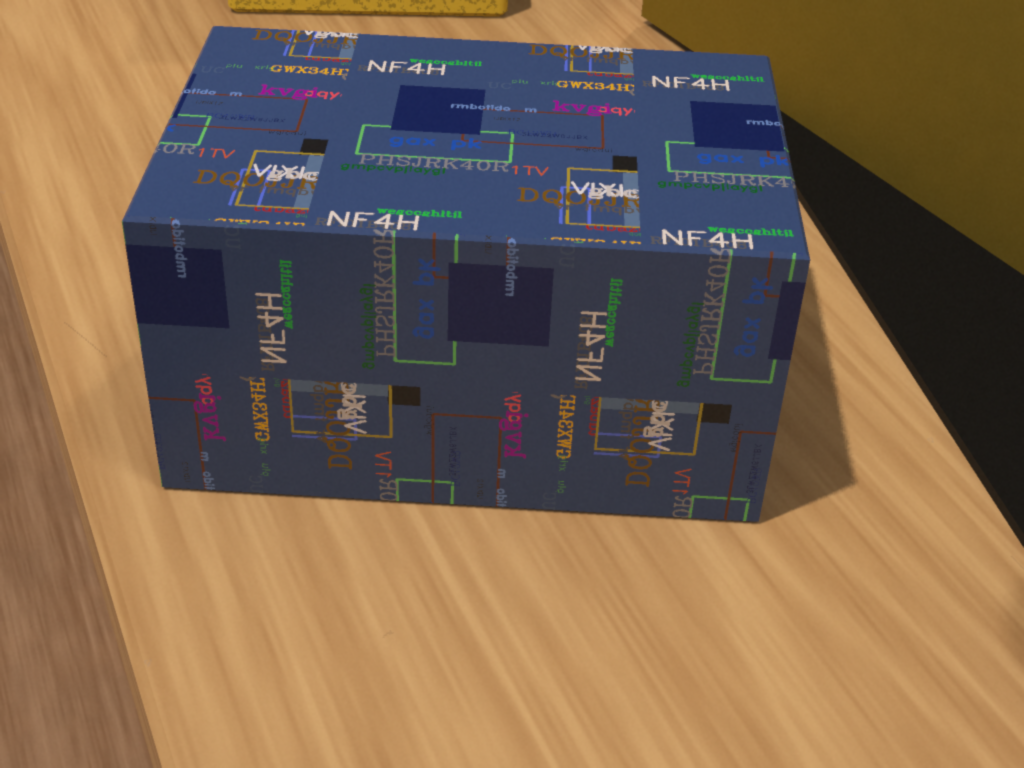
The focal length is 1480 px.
**Question:** Where along the depth axis is the box at x=469, y=273, counting from the camera?
**Answer:** About 26.4 cm

**Question:** Compare point x=714, y=21 with point x=178, y=469: which one is closer to the camera?
**Answer:** Point x=178, y=469

**Question:** Which would the camera see as farther away: point x=1003, y=495 or point x=938, y=734?
**Answer:** Point x=1003, y=495

**Question:** how far away is point x=238, y=474 from the camera in this shot
**Answer:** About 29.7 cm

**Question:** So how far away from us is point x=653, y=279 in this picture?
**Answer:** About 26.3 cm

